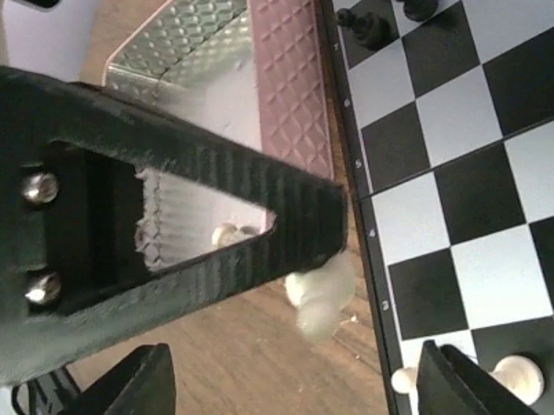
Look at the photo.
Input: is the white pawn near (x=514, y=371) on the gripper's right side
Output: yep
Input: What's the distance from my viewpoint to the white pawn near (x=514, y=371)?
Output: Depth: 7.0 inches.
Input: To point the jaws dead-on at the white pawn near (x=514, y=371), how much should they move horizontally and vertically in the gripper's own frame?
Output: You'd move 2.9 inches right and 2.4 inches down.
